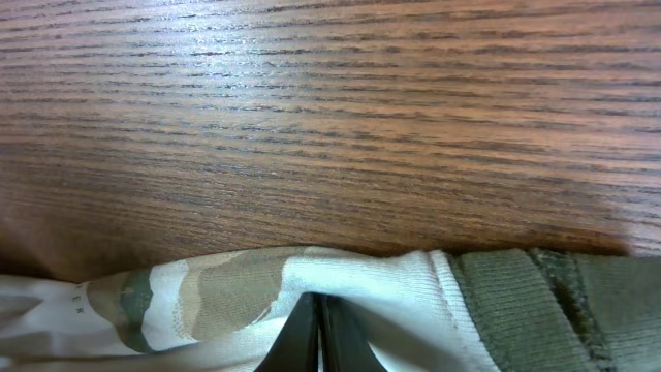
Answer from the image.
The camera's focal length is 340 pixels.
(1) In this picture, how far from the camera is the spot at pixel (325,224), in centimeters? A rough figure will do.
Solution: About 9 cm.
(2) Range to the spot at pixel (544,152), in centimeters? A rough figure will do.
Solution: About 7 cm.
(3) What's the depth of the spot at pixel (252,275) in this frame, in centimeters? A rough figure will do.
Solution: About 10 cm.
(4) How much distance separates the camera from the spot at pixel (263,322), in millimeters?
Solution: About 99 mm.
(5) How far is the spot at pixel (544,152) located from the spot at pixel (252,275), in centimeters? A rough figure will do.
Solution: About 8 cm.
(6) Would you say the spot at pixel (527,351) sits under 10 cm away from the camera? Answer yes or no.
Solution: Yes.
